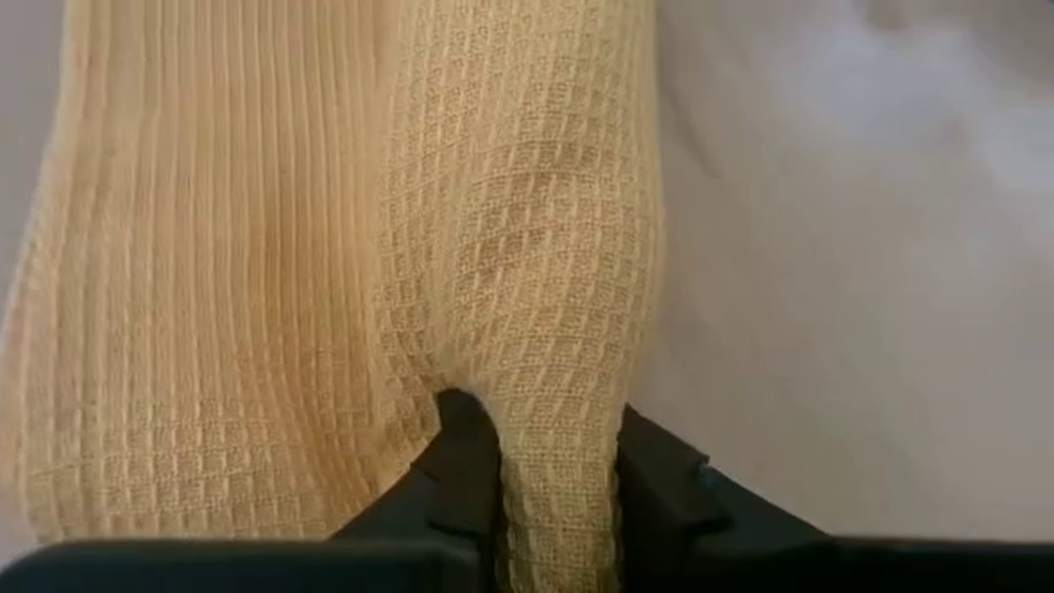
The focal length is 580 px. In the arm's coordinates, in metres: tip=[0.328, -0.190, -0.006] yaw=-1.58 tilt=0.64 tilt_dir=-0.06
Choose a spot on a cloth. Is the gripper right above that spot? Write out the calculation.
Cloth: at (553, 448)
Spot straight below the gripper: (540, 430)
Error right in the image: about -0.001 m
Error up in the image: about -0.006 m
Image right, in the arm's axes = (cos(yaw), sin(yaw)) = (cos(-1.58), sin(-1.58)) = (-0.009, -1.000)
Image up, in the arm's axes = (-sin(yaw), cos(yaw)) = (1.000, -0.009)
Move = error right * image right + error up * image up = -0.001 * (-0.009, -1.000) + (-0.006) * (1.000, -0.009) = (-0.006, 0.001) m
New position = tip + move = (0.328, -0.190) + (-0.006, 0.001) = (0.322, -0.189) m
Length of the move = sqrt((-0.006)^2 + 0.001^2) = 0.006 m
Lined up (within 0.02 m)? 0.006 < 0.02, so yes
